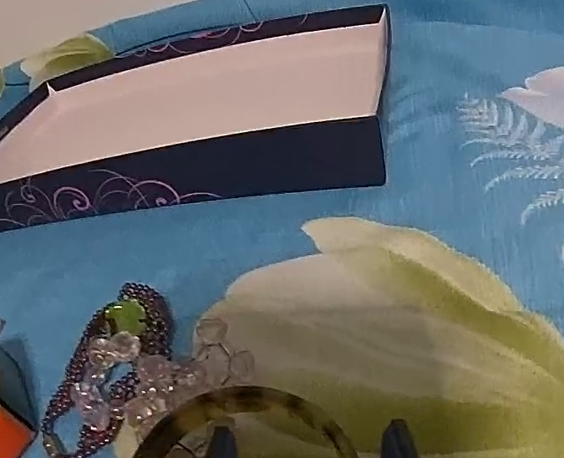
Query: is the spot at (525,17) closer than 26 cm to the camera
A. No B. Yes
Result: A.
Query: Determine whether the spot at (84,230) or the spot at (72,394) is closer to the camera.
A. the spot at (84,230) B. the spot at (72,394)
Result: B.
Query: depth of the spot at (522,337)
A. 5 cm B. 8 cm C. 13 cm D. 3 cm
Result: C.
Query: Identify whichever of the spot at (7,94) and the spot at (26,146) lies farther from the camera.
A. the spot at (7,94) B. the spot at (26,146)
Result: A.
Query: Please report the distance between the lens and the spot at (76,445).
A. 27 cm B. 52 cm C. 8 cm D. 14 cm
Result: D.
